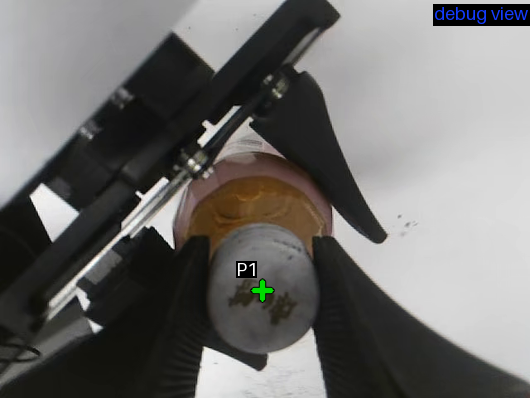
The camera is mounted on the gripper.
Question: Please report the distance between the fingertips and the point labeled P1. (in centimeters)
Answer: 2.6

